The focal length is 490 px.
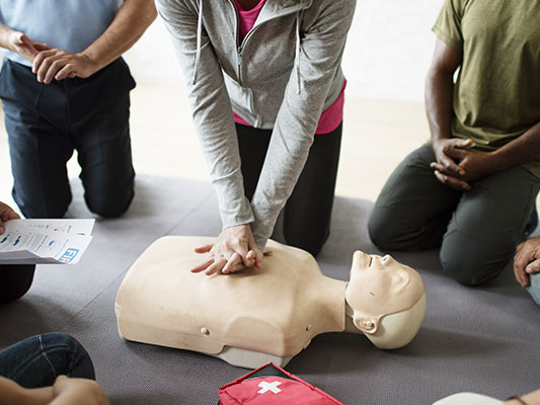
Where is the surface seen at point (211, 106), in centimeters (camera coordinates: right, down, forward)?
(-17, -28, 144)

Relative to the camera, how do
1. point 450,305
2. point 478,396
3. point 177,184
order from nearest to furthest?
point 478,396, point 450,305, point 177,184

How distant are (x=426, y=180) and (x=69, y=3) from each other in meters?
1.48

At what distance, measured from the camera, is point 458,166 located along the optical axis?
67.6 inches

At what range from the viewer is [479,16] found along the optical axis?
5.39ft

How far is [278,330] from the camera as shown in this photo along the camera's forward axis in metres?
1.20

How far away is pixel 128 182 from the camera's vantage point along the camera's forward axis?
211cm

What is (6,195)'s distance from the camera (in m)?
2.27

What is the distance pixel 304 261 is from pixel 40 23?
1319 mm

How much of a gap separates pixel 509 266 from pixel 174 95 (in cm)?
311

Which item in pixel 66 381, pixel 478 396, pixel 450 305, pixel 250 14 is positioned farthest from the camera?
pixel 450 305

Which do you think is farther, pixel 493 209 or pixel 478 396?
pixel 493 209

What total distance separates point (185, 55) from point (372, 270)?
80 cm

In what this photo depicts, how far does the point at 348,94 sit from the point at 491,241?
271cm

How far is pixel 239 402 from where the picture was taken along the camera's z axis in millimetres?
1089

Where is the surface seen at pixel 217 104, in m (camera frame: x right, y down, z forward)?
(-0.15, -0.29, 1.44)

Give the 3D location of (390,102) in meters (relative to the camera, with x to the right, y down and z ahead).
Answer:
(0.98, -0.81, 4.00)

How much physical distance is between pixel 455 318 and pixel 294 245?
628 millimetres

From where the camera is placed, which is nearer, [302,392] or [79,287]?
[302,392]

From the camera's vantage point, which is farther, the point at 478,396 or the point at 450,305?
the point at 450,305

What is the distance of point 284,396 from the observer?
42.8 inches

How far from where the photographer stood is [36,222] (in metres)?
1.43

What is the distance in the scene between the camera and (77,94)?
190cm
